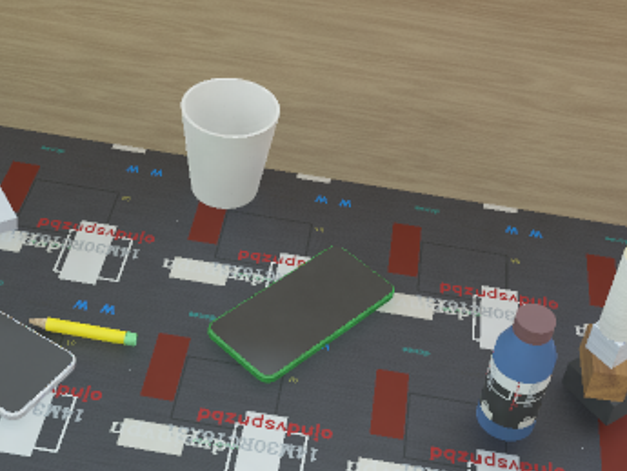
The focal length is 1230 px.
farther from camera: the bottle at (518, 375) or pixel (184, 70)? pixel (184, 70)
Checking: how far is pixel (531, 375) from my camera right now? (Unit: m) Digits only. 0.920
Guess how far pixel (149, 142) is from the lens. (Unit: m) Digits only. 1.485
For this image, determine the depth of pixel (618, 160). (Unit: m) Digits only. 1.416
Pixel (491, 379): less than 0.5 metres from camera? no
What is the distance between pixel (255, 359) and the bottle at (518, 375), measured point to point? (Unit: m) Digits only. 0.212
